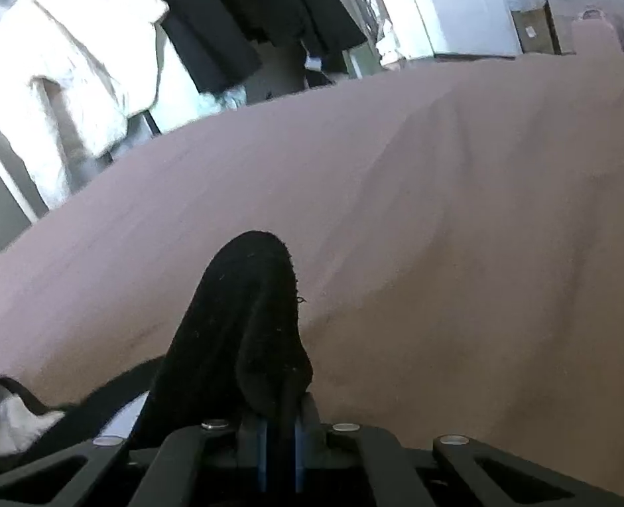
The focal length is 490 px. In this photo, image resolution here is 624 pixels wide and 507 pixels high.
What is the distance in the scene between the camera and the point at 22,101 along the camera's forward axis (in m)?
0.989

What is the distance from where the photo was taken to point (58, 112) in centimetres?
108.0

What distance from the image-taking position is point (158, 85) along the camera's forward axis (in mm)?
1207

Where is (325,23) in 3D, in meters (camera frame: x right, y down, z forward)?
(0.062, -0.879, 1.749)

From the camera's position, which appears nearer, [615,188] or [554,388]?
[554,388]

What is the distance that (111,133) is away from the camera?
118.9 cm

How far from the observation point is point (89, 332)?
354mm

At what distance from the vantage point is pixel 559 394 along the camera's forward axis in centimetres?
16.1

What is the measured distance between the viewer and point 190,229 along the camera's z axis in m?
0.438

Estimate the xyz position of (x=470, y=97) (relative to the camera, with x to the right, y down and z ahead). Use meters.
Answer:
(0.153, -0.151, 0.446)

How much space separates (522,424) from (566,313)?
0.059m

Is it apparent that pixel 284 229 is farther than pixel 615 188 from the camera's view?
Yes

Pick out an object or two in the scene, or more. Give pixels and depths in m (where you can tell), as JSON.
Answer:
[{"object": "bed", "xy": [520, 231], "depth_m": 0.253}, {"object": "garment", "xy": [245, 324]}]

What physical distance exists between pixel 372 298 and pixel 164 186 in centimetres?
41.8

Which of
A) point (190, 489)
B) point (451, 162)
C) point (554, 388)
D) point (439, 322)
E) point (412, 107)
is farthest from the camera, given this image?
point (412, 107)

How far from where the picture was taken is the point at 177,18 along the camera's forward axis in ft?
3.981

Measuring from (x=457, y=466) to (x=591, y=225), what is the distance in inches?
7.94

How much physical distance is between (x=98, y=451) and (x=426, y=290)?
19.0cm
